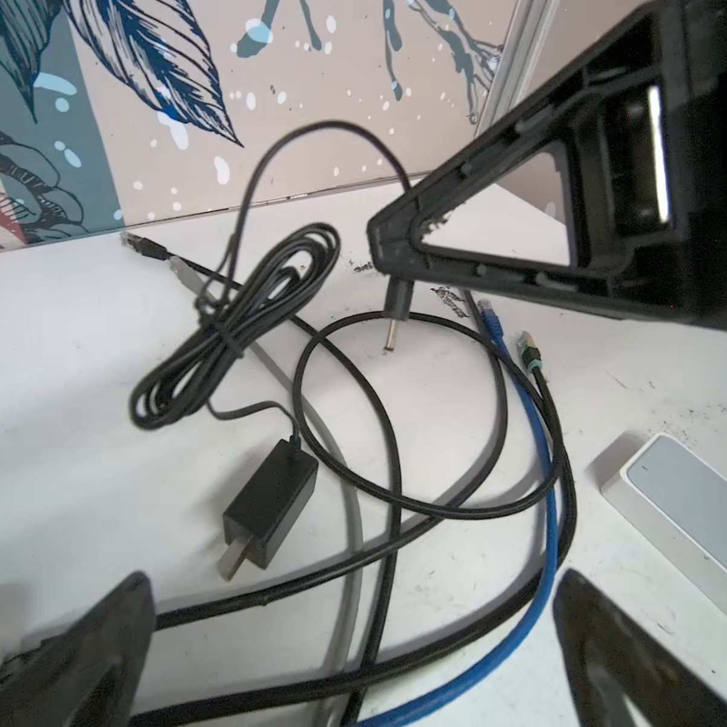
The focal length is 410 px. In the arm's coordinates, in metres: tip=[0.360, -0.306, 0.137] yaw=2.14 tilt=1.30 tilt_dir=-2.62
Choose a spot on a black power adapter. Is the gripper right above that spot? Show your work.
Black power adapter: at (269, 509)
Spot straight below the gripper: (304, 702)
Offset right in the picture: about -0.023 m
Offset up in the picture: about 0.066 m
Picture right, in the arm's axes = (cos(yaw), sin(yaw)) = (cos(2.14), sin(2.14)) = (-0.539, 0.842)
Picture up, in the arm's axes = (-sin(yaw), cos(yaw)) = (-0.842, -0.539)
Move = offset right * picture right + offset up * picture up = -0.023 * (-0.539, 0.842) + 0.066 * (-0.842, -0.539) = (-0.043, -0.055) m
New position = tip + move = (0.360, -0.306) + (-0.043, -0.055) = (0.317, -0.361) m
Distance to move = sqrt((-0.043)^2 + (-0.055)^2) = 0.070 m
Lined up (within 0.02 m)? 0.070 >= 0.02, so no
